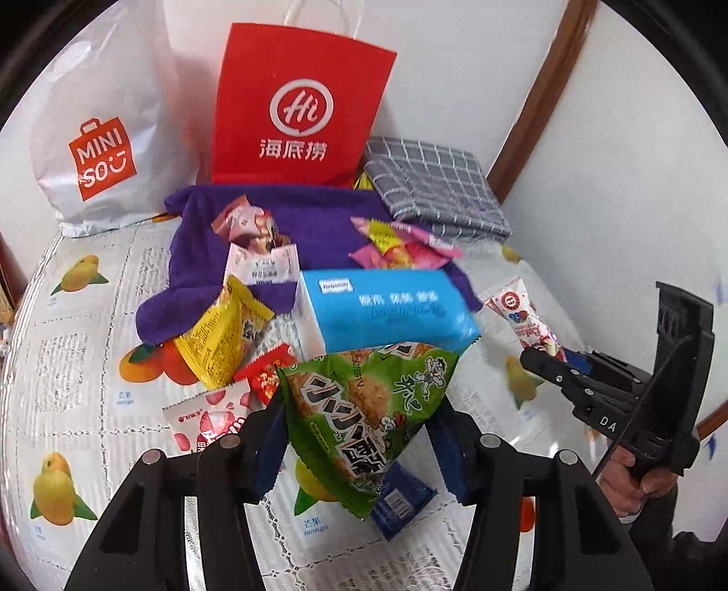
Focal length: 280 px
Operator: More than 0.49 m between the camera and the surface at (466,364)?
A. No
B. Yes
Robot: A. No
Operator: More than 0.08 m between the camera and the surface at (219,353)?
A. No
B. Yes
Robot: B. Yes
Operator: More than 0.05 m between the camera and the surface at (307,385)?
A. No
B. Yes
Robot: B. Yes
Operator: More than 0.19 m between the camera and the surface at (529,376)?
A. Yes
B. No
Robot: A. Yes
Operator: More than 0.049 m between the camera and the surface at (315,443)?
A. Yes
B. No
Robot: A. Yes
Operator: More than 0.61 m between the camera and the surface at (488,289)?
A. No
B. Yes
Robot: A. No
